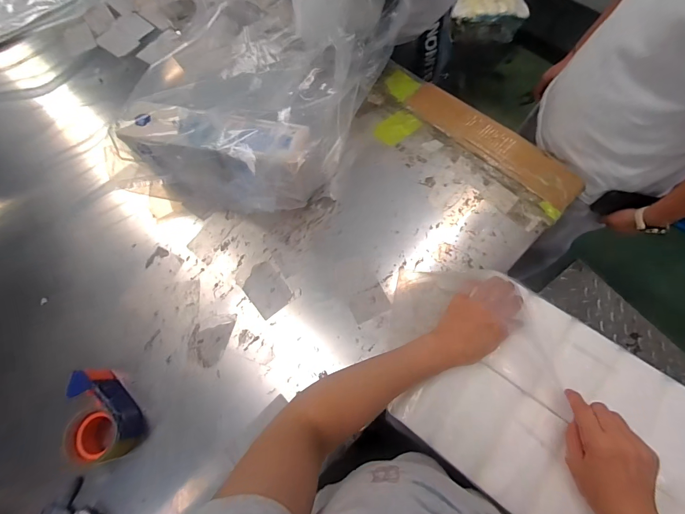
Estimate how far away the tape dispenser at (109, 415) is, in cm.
56.3
